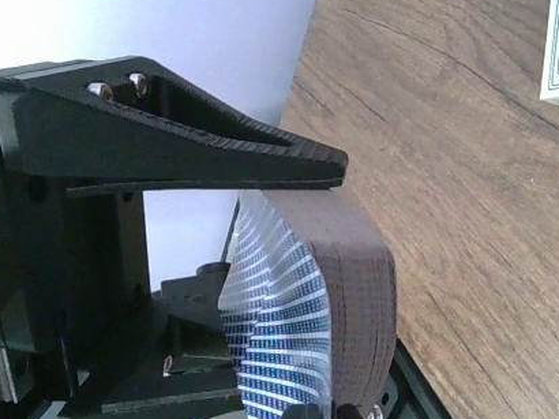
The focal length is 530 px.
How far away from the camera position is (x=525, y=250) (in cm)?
28.4

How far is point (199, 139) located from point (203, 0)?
491 mm

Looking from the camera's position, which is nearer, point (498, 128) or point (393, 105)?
point (498, 128)

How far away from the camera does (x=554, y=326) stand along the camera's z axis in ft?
0.863

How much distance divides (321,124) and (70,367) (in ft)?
1.303

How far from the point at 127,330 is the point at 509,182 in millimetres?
227

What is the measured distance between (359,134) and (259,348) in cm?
34.3

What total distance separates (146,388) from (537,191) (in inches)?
8.91

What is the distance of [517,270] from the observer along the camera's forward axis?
0.946 ft

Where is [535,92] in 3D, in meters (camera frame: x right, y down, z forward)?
(0.141, -0.065, 0.287)

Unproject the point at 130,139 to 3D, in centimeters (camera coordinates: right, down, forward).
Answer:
(-3.4, -1.6, 12.3)

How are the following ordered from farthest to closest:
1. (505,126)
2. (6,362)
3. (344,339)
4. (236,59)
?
(236,59) > (505,126) > (6,362) > (344,339)

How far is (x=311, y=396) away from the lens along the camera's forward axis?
10.0 cm

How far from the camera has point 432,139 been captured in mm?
364

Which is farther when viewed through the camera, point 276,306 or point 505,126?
point 505,126

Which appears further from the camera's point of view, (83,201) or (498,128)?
(498,128)

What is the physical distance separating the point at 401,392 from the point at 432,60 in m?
0.234

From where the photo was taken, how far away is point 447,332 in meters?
0.336

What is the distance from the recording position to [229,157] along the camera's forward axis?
0.128 metres

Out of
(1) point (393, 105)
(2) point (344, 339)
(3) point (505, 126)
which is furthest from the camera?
(1) point (393, 105)

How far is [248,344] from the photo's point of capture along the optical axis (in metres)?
0.142

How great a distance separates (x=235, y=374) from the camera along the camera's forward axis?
15.5 centimetres

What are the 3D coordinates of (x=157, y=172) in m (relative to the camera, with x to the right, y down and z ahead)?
(-0.028, -0.008, 0.126)
